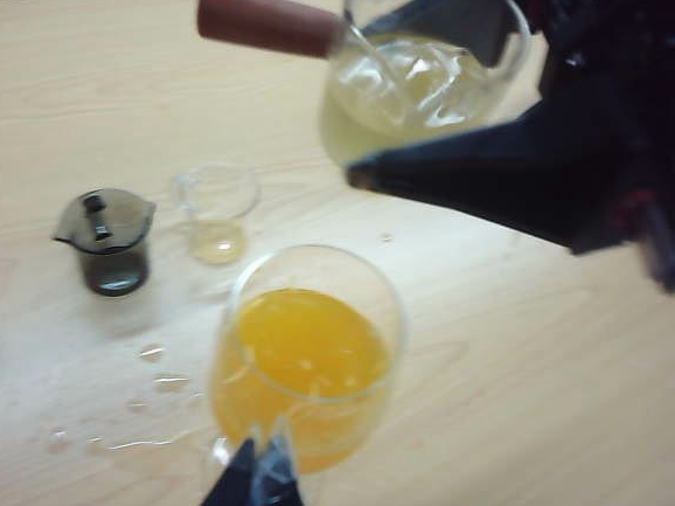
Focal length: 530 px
> You're looking through the wrist camera. How would you move to aim straight at the brown stubby handle at (237, 14)? Report lengths in cm.
left by 1.6 / up by 6.2
> How far past the fingertips, in the pointing direction, is the brown stubby handle at (237, 14)? Report lengths in cm. Digits only.
12.1
